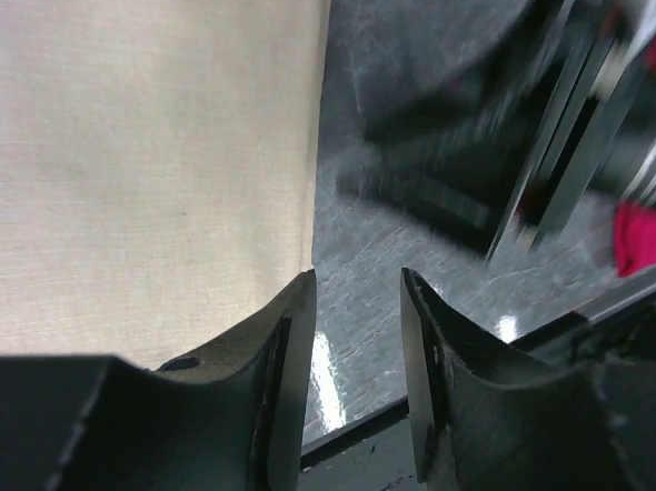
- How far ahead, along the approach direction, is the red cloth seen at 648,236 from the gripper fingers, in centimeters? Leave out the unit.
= 16.0
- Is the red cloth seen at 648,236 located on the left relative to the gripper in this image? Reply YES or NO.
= NO
